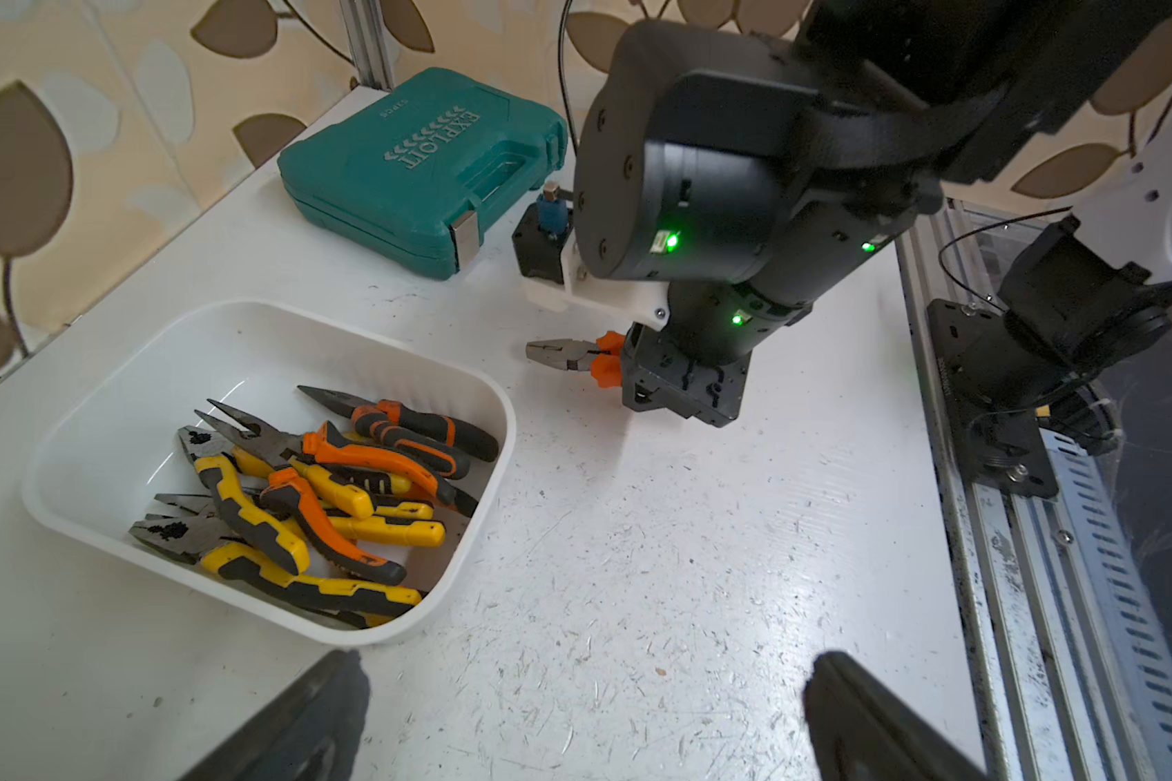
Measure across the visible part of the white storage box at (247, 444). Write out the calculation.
Real size ≈ 24.4 cm
Endpoints: (102, 384), (476, 539)
Size in pixels = √((476 − 102)² + (539 − 384)²) = 405 px
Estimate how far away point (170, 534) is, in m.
0.270
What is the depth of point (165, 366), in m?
0.304
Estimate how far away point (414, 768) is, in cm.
24.2
